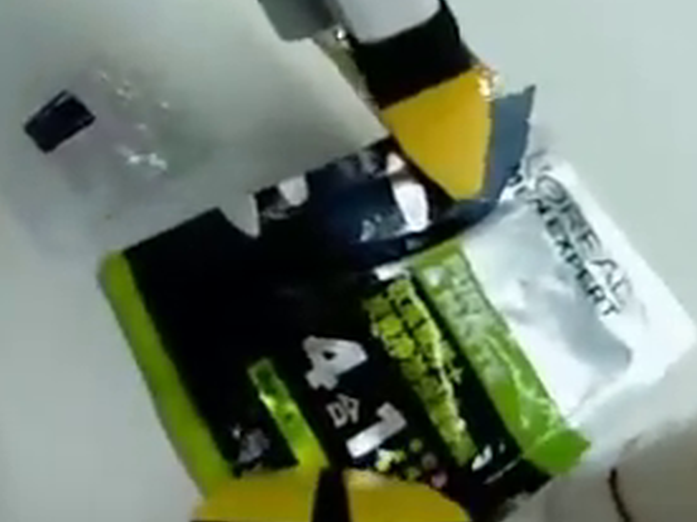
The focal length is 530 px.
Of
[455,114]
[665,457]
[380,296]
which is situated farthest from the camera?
[380,296]

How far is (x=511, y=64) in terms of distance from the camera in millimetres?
220

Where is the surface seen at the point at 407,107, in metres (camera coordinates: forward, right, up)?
(0.127, 0.015, 0.038)

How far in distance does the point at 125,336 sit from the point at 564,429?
125 mm

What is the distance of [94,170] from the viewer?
153 mm

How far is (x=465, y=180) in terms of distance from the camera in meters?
0.14

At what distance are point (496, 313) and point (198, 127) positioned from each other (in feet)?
0.37

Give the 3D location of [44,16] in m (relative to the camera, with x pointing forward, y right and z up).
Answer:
(0.182, -0.130, 0.103)

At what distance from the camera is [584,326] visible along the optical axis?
15.9 centimetres

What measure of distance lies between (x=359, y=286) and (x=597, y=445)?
0.285 ft

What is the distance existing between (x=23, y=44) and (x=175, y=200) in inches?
4.20

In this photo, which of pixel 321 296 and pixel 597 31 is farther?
pixel 597 31

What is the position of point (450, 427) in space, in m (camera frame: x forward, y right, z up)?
(0.134, 0.027, -0.044)

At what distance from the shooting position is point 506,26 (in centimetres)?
23.6

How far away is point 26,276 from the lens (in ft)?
0.43

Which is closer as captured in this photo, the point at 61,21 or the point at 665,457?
the point at 665,457

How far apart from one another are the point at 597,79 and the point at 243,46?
6.67 inches

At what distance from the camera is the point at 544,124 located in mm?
204

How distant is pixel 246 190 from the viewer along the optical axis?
0.16m

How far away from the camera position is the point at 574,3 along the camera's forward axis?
10.54 inches

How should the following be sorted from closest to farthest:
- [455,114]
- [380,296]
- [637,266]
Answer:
1. [455,114]
2. [380,296]
3. [637,266]

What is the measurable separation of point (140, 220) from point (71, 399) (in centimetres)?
5.6

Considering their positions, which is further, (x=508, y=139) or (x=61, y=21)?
(x=61, y=21)
